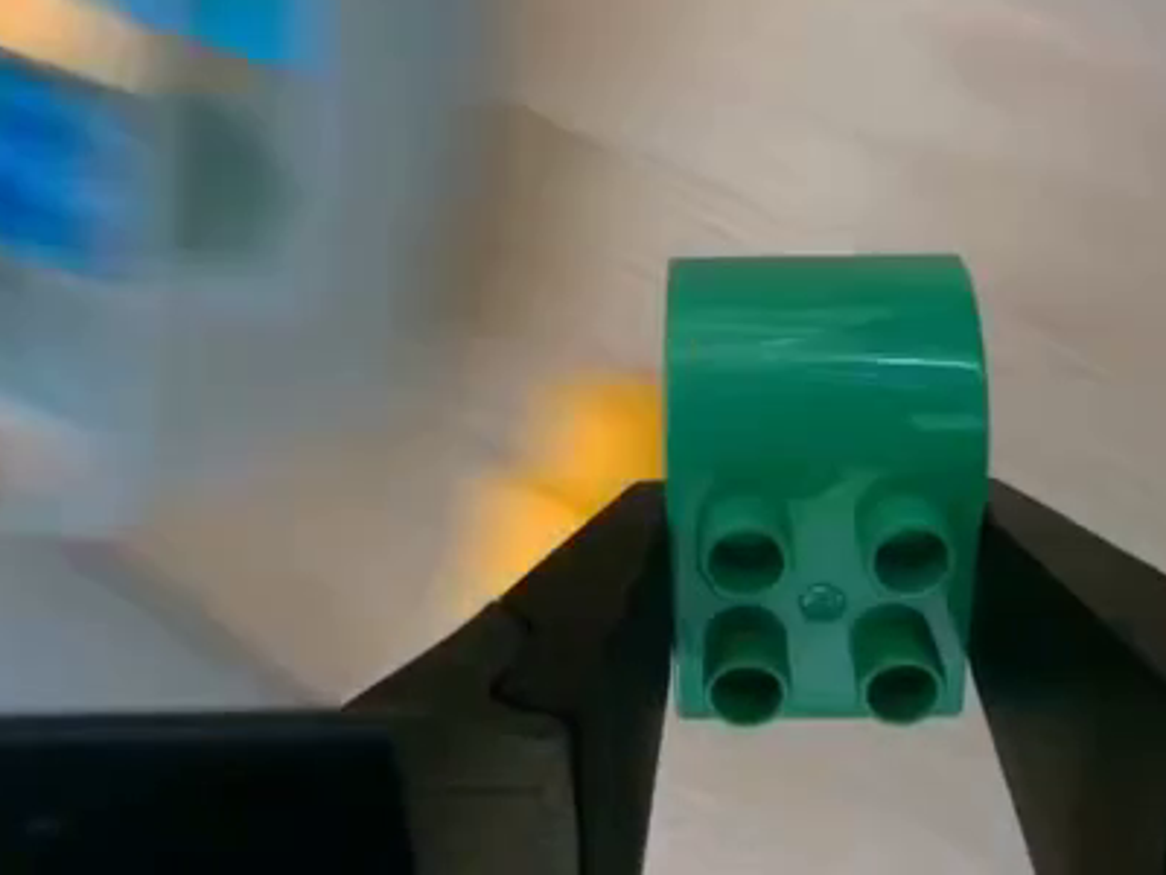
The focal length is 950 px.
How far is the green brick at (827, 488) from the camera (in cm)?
9.9
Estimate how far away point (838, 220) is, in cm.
17.1
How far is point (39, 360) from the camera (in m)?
0.220
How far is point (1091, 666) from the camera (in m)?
0.071
